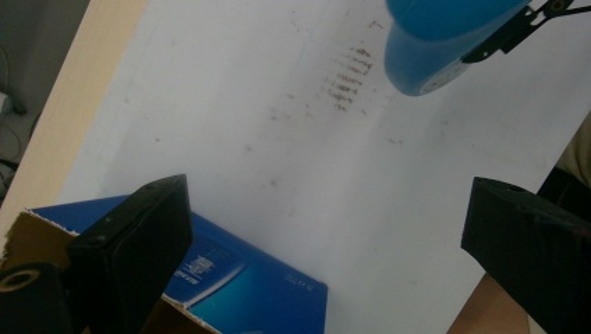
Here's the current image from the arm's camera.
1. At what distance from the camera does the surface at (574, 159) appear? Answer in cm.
Approximately 46.7 cm
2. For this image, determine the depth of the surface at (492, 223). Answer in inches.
Approximately 3.3 in
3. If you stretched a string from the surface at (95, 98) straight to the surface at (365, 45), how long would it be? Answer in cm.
Approximately 34.9 cm
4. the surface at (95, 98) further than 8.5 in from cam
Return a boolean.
True
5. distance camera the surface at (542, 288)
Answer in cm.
Approximately 6.8 cm
